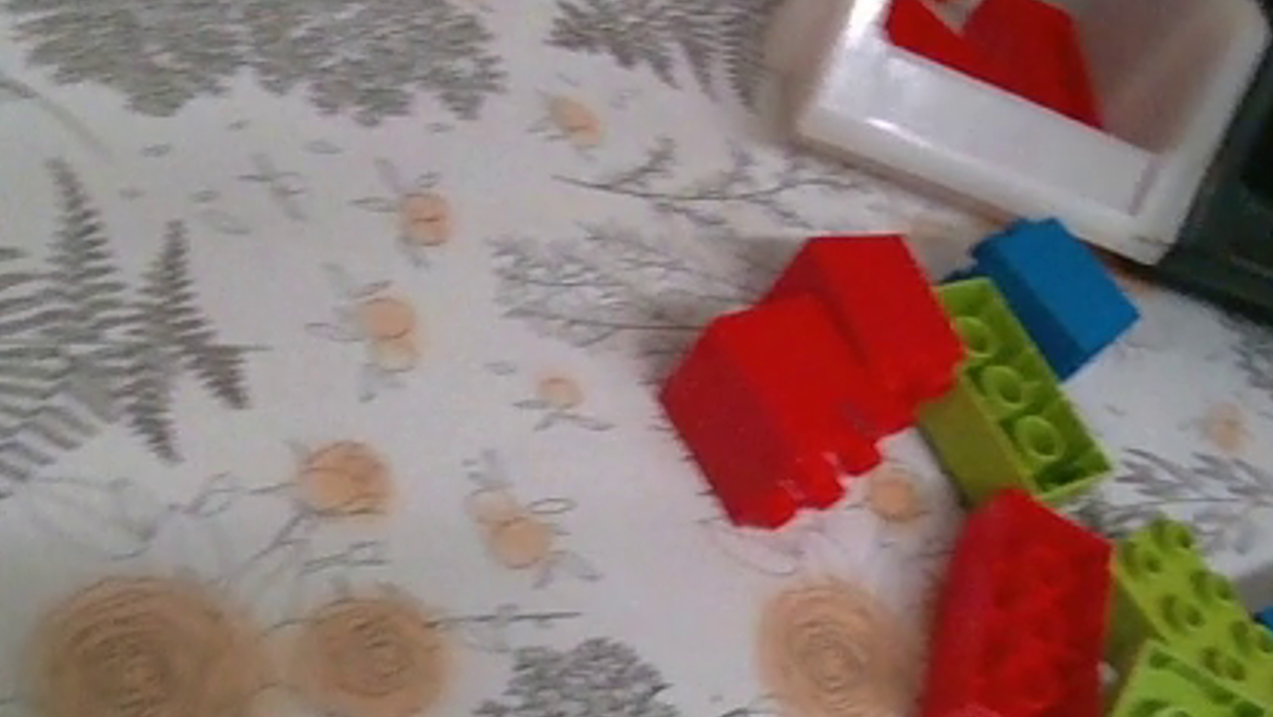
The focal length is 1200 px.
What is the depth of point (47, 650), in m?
0.210
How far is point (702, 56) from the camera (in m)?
0.362
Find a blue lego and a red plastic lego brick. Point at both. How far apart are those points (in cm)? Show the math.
Blue lego: pixel (1046, 275), depth ~ 32.1 cm
Red plastic lego brick: pixel (1025, 592), depth ~ 27.6 cm
Offset across the image ~ 8.6 cm
Depth offset = 32.1 - 27.6 = 4.5 cm
Distance = sqrt(offset across the image**2 + depth offset**2) = sqrt(8.6**2 + 4.5**2) = 9.7 cm
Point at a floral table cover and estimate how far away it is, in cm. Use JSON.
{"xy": [164, 278], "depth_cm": 25.5}
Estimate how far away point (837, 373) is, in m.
0.271
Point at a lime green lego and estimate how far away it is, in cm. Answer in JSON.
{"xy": [1007, 429], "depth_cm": 30.9}
